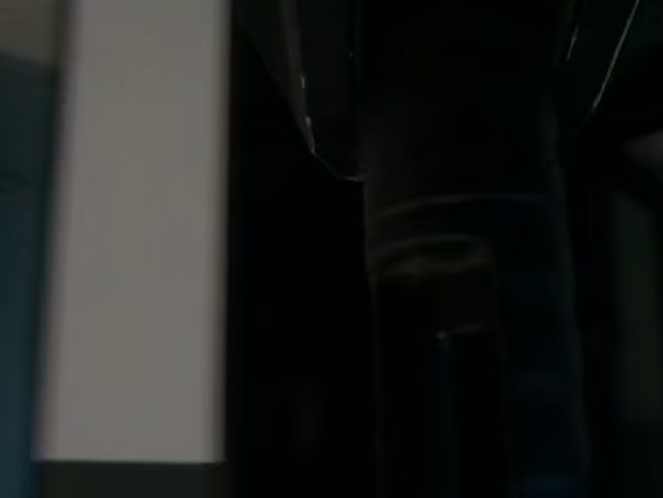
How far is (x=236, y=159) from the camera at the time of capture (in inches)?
29.09

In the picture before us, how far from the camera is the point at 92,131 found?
0.850m

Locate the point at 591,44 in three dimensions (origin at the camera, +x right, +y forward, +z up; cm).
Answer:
(2.7, 7.2, 2.1)

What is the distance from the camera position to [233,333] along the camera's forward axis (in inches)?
27.91

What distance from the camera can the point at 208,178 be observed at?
0.753 m

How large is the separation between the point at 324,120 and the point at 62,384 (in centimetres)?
81.2

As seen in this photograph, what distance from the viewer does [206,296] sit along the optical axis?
72.7 centimetres

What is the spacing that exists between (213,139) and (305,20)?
2.315 feet

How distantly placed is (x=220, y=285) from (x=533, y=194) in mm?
669

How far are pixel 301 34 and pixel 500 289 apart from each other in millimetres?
32

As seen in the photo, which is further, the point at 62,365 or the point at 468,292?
the point at 62,365

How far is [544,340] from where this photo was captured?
2.44 inches

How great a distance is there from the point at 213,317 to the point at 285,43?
661 millimetres

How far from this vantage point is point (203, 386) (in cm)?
71.0

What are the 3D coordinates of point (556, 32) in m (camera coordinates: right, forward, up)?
(0.024, 0.073, 0.023)

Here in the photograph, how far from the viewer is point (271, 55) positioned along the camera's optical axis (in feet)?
0.247

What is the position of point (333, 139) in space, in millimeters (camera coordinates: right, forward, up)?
(0, 82, 13)

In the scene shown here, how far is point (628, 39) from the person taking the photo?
0.071 meters
